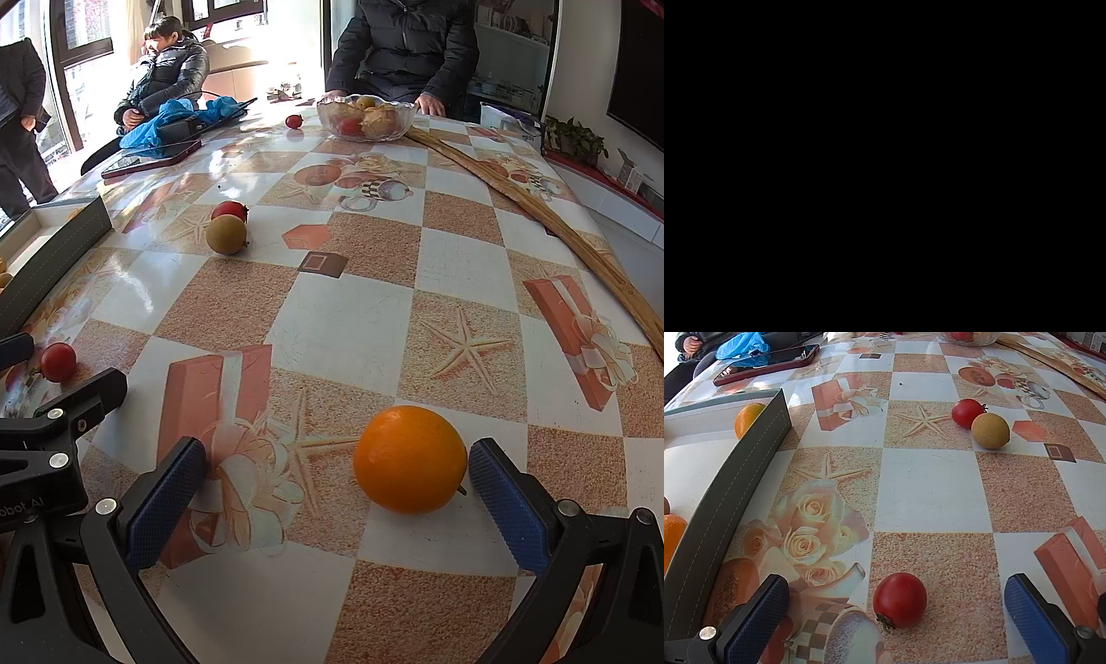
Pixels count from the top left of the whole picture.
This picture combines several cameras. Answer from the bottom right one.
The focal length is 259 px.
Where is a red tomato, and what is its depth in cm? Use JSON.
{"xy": [899, 600], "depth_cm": 9.2}
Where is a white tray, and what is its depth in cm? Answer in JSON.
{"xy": [693, 440], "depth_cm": 19.3}
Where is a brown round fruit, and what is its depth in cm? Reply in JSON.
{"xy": [990, 430], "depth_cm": 15.7}
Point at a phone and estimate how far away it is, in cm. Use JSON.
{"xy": [768, 360], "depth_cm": 30.0}
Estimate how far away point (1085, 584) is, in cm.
10.8
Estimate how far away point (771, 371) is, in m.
0.281
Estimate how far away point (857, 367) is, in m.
0.261
